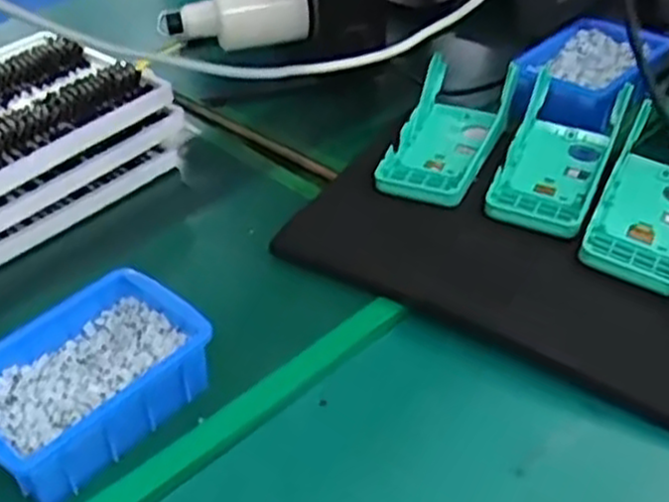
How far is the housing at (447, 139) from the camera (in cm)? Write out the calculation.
Edge pixels: (512, 62), (439, 206)
Real size: about 14.1 cm
Size in the image = sqrt((512 - 439)^2 + (206 - 62)^2) = 161 px
Focal length: about 790 px
Distance = focal length * real size / size in the image = 790 * 14.1 / 161 = 69.2 cm
